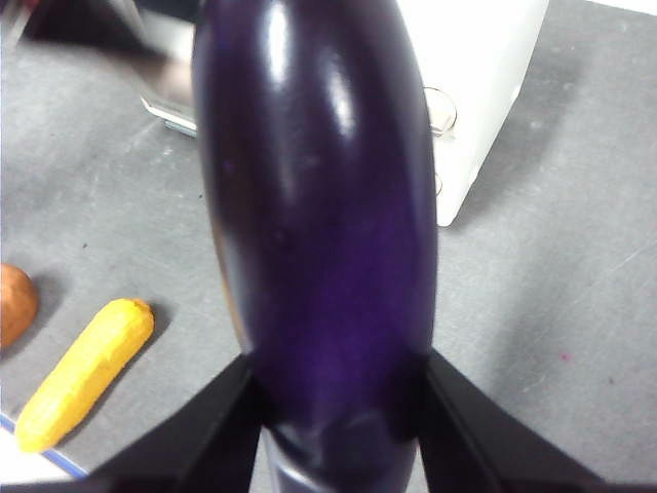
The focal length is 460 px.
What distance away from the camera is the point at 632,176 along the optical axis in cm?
47.4

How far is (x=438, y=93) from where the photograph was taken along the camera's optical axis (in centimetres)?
30.8

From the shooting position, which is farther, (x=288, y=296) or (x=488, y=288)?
(x=488, y=288)

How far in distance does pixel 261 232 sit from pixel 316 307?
0.02 m

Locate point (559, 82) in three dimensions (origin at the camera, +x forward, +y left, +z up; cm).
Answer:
(55.4, -26.6, 19.3)

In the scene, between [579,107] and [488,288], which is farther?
[579,107]

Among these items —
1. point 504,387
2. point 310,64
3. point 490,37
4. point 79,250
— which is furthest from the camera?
point 79,250

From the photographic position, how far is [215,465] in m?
0.07

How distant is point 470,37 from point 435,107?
4.9 cm

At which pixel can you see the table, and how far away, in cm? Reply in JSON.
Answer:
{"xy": [554, 309], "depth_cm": 40.2}

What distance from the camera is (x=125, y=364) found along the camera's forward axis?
1.295 feet

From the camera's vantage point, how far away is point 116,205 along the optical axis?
0.49 meters

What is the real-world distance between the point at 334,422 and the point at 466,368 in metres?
0.31

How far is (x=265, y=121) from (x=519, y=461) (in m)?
0.06

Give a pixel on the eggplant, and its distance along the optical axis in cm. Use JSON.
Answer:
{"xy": [319, 227], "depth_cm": 7.4}

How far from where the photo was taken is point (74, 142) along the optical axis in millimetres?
544

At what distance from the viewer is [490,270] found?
42.6 centimetres

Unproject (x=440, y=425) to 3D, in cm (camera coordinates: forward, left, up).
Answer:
(8.6, -1.9, -3.3)

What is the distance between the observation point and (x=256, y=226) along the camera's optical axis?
0.250 ft
